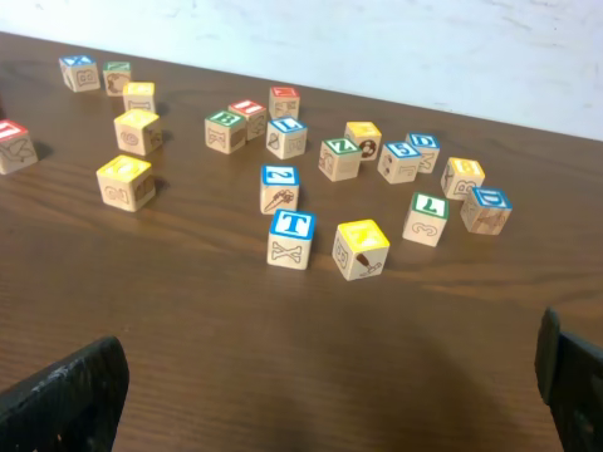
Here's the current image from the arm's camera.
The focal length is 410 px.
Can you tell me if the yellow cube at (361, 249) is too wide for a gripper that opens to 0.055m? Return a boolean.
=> False
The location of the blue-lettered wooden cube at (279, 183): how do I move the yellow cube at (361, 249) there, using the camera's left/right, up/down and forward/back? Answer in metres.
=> left 0.061, then up 0.049, then forward 0.045
